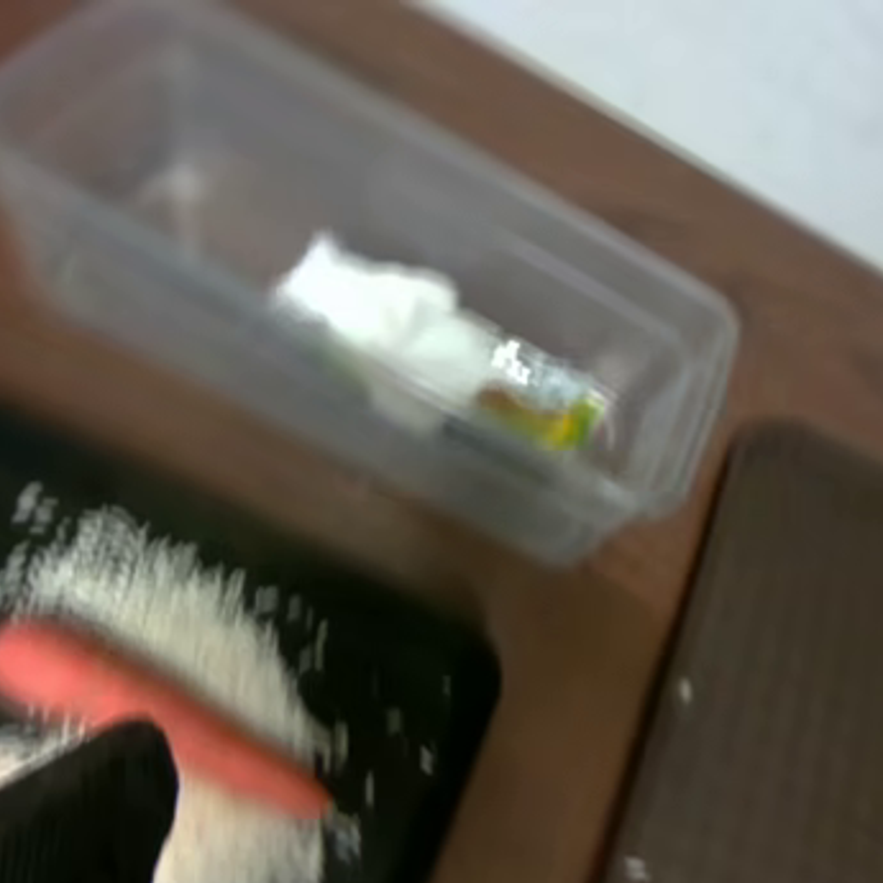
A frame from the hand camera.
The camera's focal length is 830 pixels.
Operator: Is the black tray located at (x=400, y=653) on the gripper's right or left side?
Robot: left
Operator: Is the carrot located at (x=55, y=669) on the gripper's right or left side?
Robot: left
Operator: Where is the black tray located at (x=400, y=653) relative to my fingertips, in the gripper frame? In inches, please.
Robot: left: 2.9 inches, then down: 6.6 inches, then forward: 8.8 inches
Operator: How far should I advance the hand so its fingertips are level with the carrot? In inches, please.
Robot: 6.4 inches
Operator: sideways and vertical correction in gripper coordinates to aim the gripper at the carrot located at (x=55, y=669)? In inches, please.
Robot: left: 7.3 inches, then down: 4.9 inches
